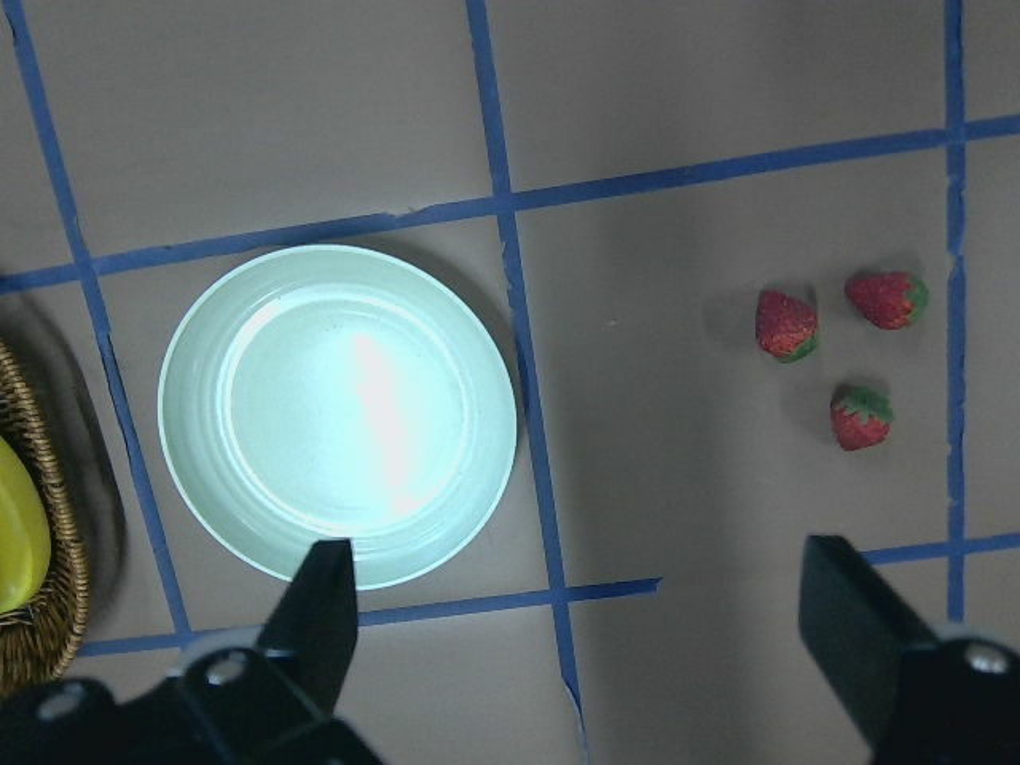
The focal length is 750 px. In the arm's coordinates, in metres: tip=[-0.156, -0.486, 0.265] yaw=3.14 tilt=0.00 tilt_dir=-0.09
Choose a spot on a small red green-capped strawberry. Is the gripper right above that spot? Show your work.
Small red green-capped strawberry: pixel (890, 298)
Spot straight below the gripper: (556, 351)
Gap right in the picture ~ 0.172 m
Gap up in the picture ~ 0.029 m
Picture right, in the arm's axes = (cos(yaw), sin(yaw)) = (cos(3.14), sin(3.14)) = (-1.000, 0.002)
Picture up, in the arm's axes = (-sin(yaw), cos(yaw)) = (-0.002, -1.000)
Move = gap right * picture right + gap up * picture up = 0.172 * (-1.000, 0.002) + 0.029 * (-0.002, -1.000) = (-0.172, -0.029) m
Target = tip + move = (-0.156, -0.486) + (-0.172, -0.029) = (-0.328, -0.515) m
Length of the move = sqrt((-0.172)**2 + (-0.029)**2) = 0.174 m
Lined up (within 0.02 m)? 0.174 >= 0.02, so no
